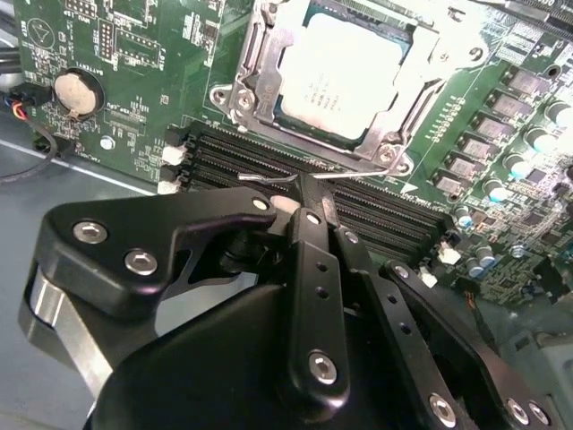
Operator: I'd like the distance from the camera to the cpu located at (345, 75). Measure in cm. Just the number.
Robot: 14.7
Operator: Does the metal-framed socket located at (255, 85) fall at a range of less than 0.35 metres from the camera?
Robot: yes
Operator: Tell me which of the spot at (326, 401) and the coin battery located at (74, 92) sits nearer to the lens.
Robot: spot at (326, 401)
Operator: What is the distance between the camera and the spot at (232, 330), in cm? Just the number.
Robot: 7.3
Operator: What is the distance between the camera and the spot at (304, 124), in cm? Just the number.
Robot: 16.3
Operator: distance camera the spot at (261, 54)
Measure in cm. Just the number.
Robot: 14.8
